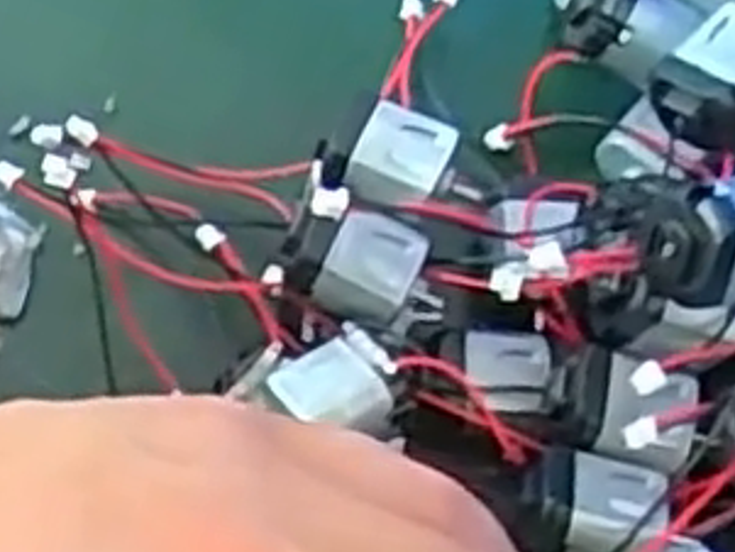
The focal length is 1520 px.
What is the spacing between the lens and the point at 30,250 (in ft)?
0.957

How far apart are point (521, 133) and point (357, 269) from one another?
0.184 feet

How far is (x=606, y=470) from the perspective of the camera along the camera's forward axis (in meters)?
0.257

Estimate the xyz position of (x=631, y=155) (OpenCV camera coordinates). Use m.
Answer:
(0.049, -0.023, 0.297)

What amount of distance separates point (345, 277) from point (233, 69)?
6.24 inches

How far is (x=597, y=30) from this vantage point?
28.8 centimetres

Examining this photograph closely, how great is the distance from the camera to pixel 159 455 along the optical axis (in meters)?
0.197

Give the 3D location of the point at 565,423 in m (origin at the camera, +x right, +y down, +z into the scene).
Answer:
(0.033, 0.025, 0.262)

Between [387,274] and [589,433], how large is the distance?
0.043 m

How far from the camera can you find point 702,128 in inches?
10.75

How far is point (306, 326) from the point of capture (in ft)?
0.907

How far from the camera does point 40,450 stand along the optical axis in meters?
0.198

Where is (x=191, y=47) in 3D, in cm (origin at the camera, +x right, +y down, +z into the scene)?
(-4.8, -6.2, 41.0)

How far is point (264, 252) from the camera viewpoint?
28.0cm

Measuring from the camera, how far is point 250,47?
0.396 meters
